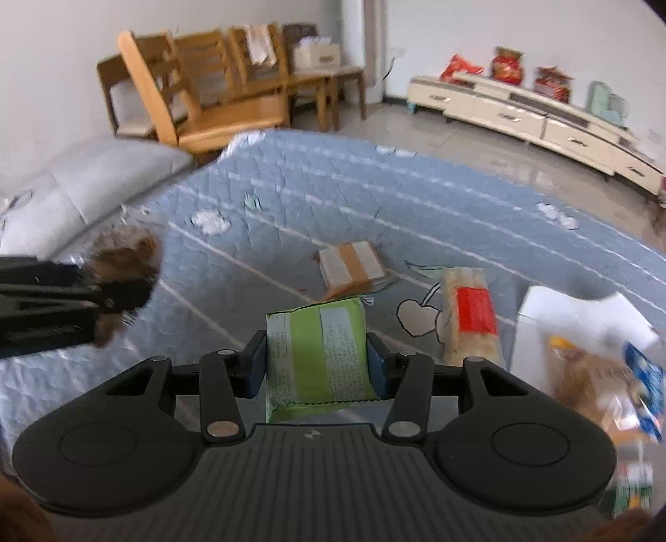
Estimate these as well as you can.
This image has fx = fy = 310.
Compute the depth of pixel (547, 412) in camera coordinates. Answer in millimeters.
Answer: 53
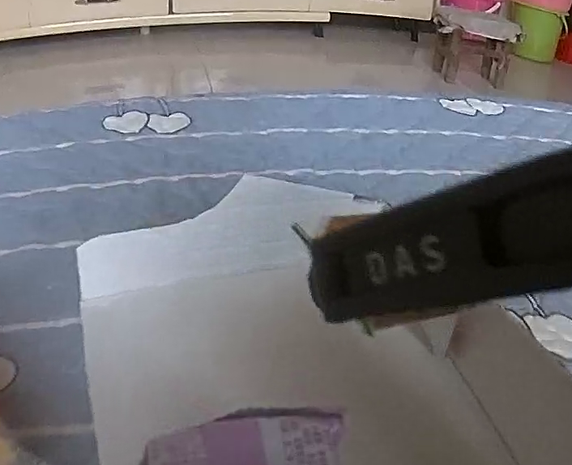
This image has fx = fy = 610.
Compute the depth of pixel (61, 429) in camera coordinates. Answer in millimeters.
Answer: 219
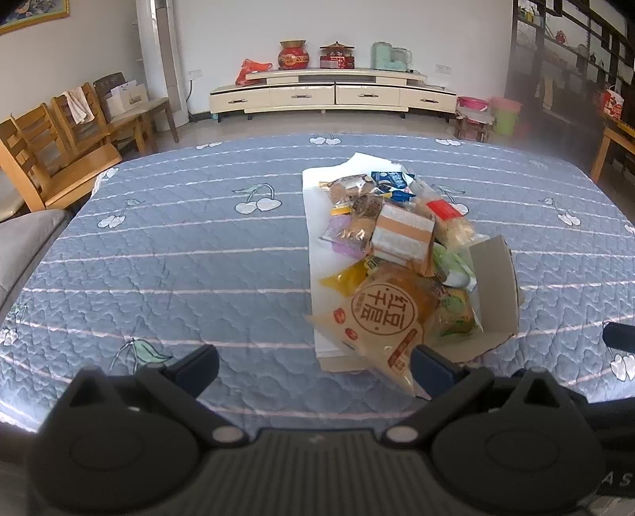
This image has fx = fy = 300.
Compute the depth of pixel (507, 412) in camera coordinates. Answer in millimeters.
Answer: 61
